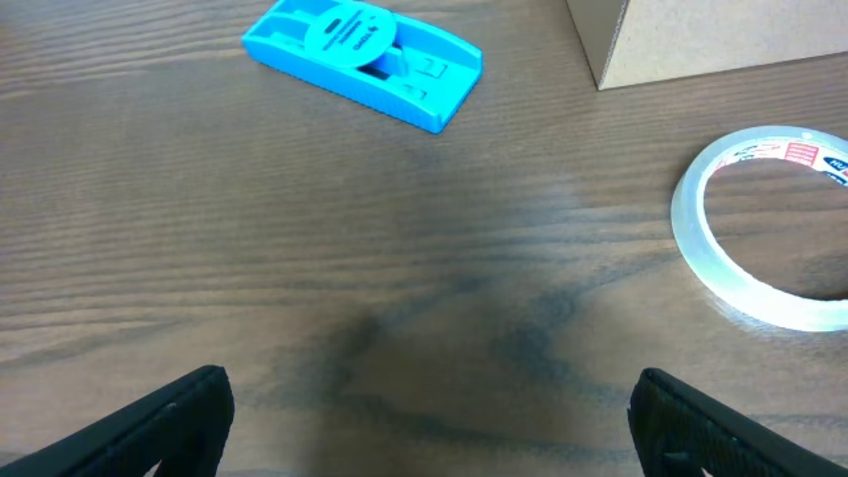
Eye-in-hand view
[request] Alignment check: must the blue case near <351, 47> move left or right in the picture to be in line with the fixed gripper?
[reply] right
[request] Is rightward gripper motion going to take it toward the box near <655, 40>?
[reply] yes
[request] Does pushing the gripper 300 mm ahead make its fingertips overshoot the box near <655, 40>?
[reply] yes
